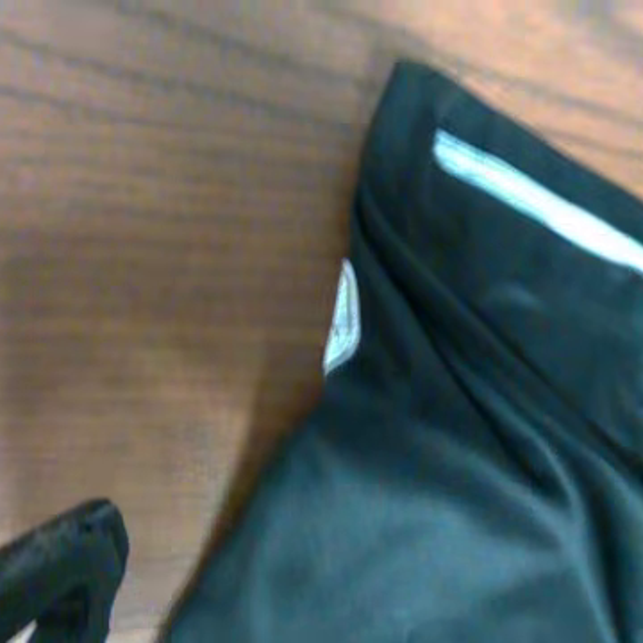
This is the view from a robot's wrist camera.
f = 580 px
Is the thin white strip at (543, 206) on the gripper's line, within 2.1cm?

no

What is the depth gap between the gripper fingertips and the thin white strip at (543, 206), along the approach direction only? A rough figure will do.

11cm

